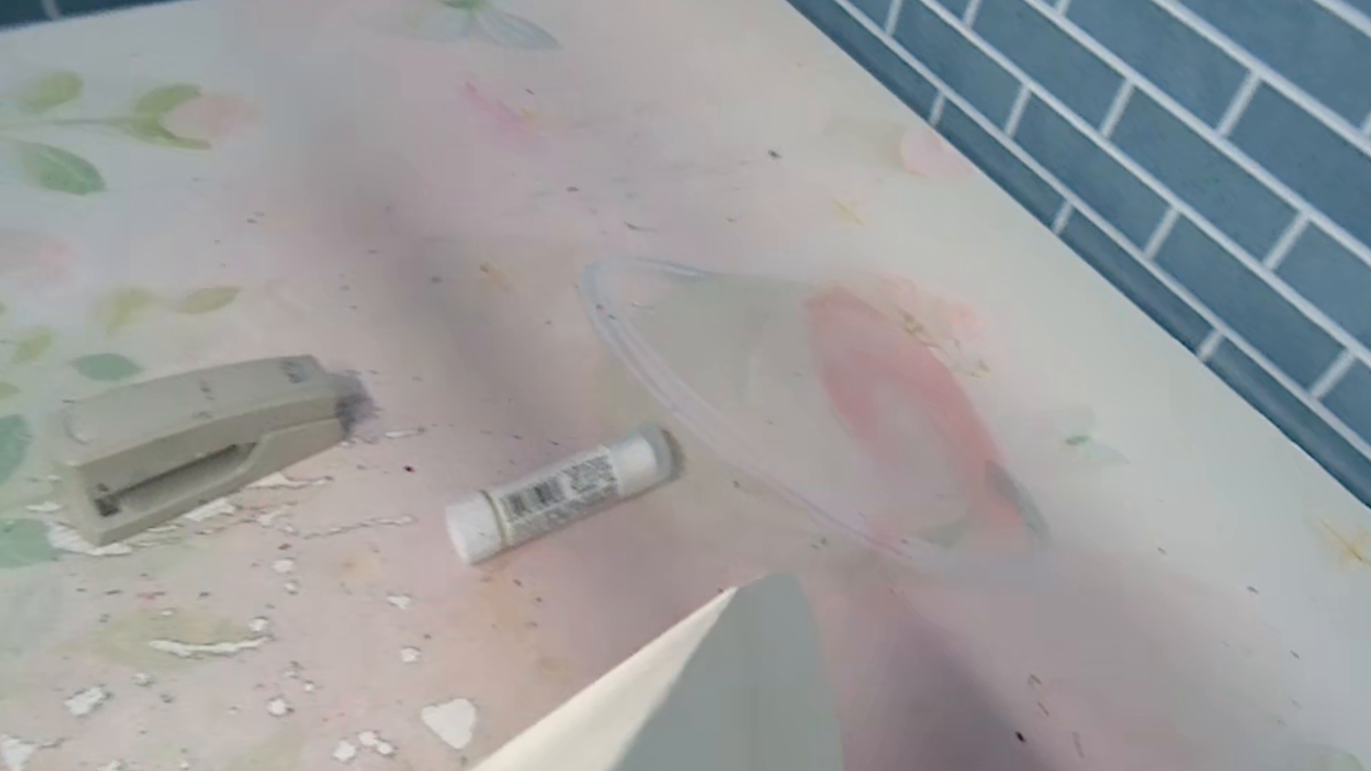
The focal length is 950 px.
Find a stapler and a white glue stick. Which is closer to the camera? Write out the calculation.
Stapler: at (157, 445), depth ≈ 36.2 cm
White glue stick: at (619, 469), depth ≈ 41.5 cm
Compare the depths: 36.2 < 41.5
Closer: stapler
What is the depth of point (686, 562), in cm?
42.0
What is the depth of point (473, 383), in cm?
45.6
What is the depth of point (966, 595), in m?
0.438
